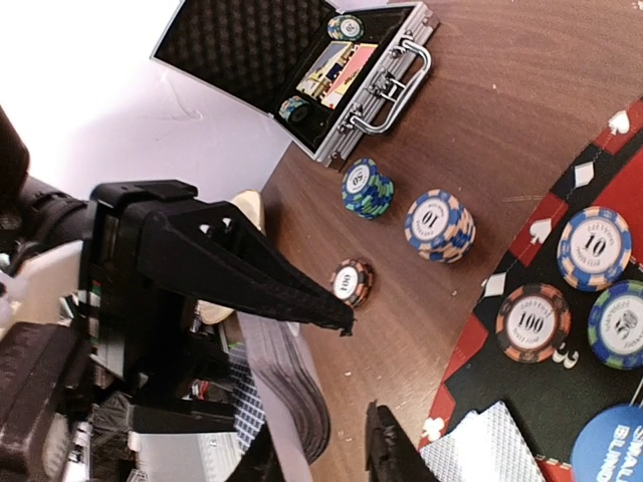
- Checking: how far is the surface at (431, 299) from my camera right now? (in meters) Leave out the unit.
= 0.217
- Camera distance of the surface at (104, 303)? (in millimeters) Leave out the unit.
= 103
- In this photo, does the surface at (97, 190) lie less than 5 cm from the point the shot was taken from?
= No
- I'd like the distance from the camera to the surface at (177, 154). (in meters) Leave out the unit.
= 0.490
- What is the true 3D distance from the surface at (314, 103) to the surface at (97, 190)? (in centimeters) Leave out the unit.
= 35.5
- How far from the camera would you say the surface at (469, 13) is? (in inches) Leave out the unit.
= 10.6
